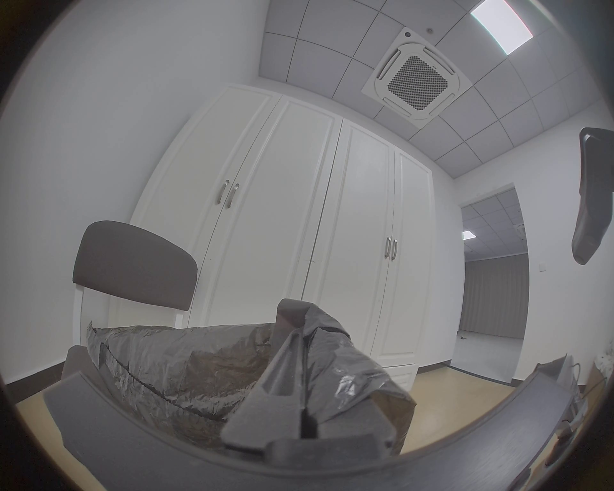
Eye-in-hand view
viewer distance to point (388,179) (cm) = 86.2
range to point (236,278) (cm) = 57.9
point (308,281) → point (208,287) length (cm) = 37.9
